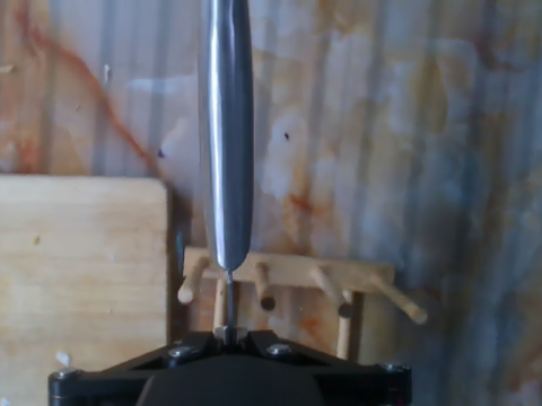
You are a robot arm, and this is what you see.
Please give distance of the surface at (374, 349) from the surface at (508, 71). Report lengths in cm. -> 23.2
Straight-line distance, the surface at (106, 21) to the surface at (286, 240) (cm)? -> 21.0
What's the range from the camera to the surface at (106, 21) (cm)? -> 36.8
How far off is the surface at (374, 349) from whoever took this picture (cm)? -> 40.2
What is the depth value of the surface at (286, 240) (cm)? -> 39.0
